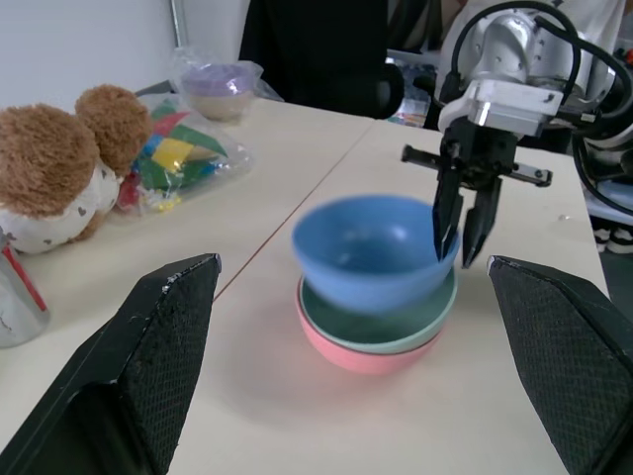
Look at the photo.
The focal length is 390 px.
What's the range from the camera to the pink bowl at (364, 354)?
(1) 78.1 cm
(2) 25.6 cm
(3) 44.8 cm
(2) 25.6 cm
I'm wondering how far the spot at pixel (136, 142) is from the pink bowl at (364, 354).
(1) 32.1 cm
(2) 51.6 cm
(1) 32.1 cm
If you measured from the camera, would the spot at pixel (312, 423) or the spot at pixel (136, 142) be closer?
(1) the spot at pixel (136, 142)
(2) the spot at pixel (312, 423)
(2) the spot at pixel (312, 423)
Let me know the depth of the spot at pixel (567, 35).
(1) 51.1 cm
(2) 26.4 cm
(3) 13.6 cm
(4) 99.1 cm
(2) 26.4 cm
When you look at this picture and think about how far things are from the camera, which would you say is nearer, the spot at pixel (467, 156) or the spot at pixel (203, 111)?
(1) the spot at pixel (467, 156)
(2) the spot at pixel (203, 111)
(1) the spot at pixel (467, 156)
Does the camera see the spot at pixel (255, 39) at a greater distance than the spot at pixel (246, 251)?
(1) No
(2) Yes
(2) Yes
What's the length of the vector from the spot at pixel (255, 39) to the spot at pixel (246, 251)?
(1) 79.2 cm
(2) 38.6 cm
(1) 79.2 cm
